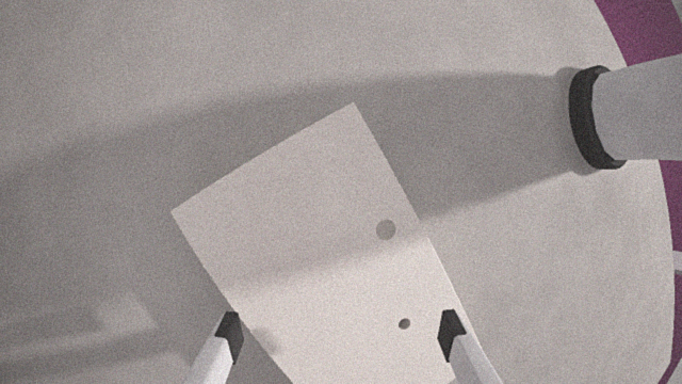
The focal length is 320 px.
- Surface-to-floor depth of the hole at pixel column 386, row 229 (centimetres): 0.5
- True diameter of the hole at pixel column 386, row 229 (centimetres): 1.0
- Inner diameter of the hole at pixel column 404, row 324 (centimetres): 0.7
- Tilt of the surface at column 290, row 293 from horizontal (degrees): 0
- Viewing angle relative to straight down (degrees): 11
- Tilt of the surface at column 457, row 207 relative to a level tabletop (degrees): 0
